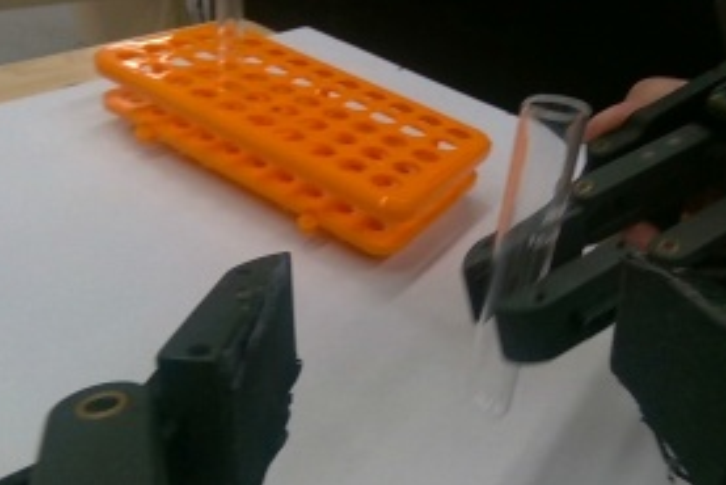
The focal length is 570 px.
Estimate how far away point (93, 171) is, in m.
0.352
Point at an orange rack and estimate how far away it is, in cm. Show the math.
Pixel: (300, 132)
Edges: (98, 52), (449, 205)
Apparent span = sqrt((449 - 98)^2 + (205 - 52)^2) = 383 px
Actual span ≈ 24.8 cm
Depth = focal length * actual span / apparent span = 570 * 24.8 / 383 = 36.9 cm
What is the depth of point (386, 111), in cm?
37.8
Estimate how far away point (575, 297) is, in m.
0.142
